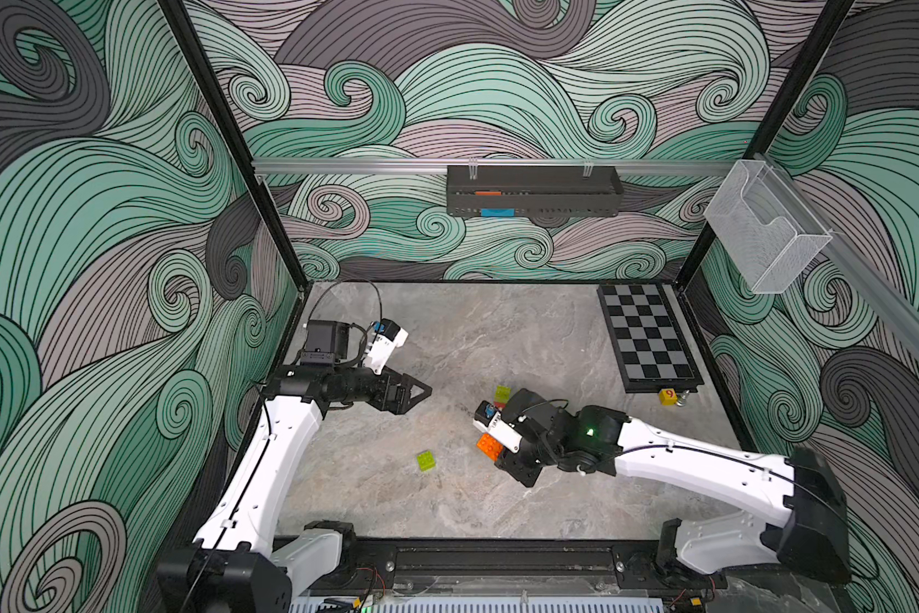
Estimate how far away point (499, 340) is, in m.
1.107
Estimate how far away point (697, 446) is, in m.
0.476
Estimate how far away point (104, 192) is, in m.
0.607
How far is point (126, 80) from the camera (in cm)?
64.8
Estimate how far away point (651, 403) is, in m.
0.979
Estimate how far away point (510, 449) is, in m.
0.657
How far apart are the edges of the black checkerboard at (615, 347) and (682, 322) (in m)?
0.203
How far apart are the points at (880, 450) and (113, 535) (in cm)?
125.1
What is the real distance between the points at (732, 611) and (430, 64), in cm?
117.2
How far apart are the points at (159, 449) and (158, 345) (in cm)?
18.4
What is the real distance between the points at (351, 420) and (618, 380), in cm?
66.6
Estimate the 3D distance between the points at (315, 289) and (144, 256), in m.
0.546
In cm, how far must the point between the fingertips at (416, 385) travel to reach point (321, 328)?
22.6
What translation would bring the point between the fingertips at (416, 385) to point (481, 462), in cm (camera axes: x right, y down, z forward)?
12.6, 19.3, 12.5
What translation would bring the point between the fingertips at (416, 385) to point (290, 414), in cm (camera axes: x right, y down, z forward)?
-11.8, -0.9, -26.1
